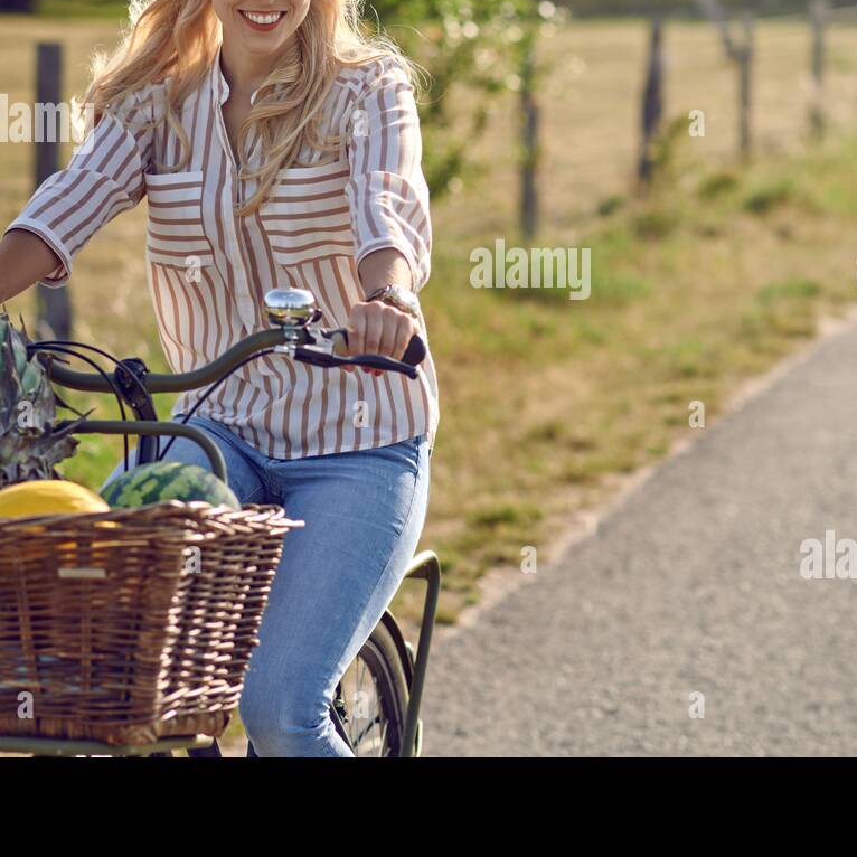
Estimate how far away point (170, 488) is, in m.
2.383
